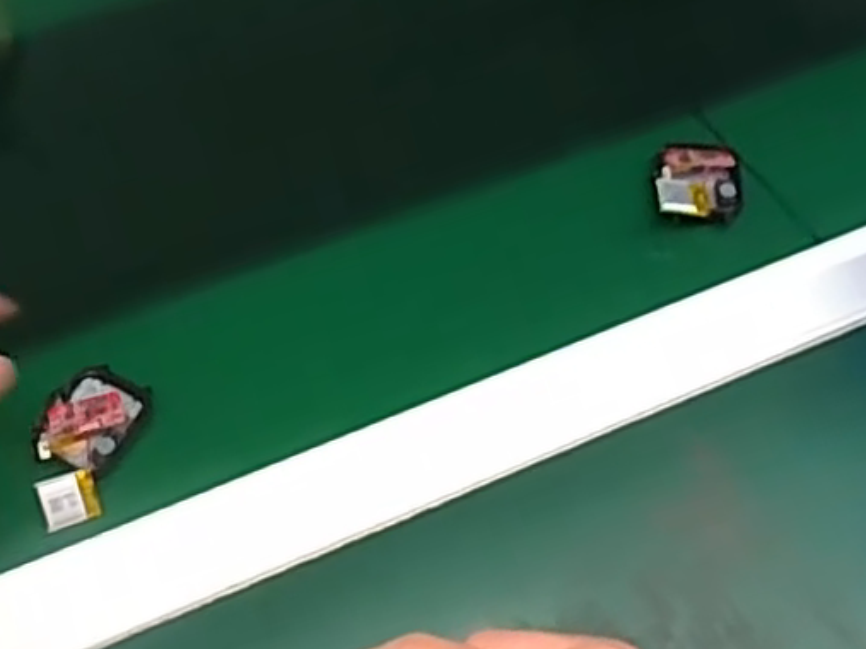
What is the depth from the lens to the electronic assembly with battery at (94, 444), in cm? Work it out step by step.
Opposite edges: (125, 380), (49, 534)
Real size across the view ≈ 6.9 cm
Size in pixels = √((125 - 49)² + (534 - 380)²) = 172 px
Focal length ≈ 1060 px
Distance from the camera = focal length · real size / size in pixels = 1060 · 6.9 / 172 = 42.5 cm
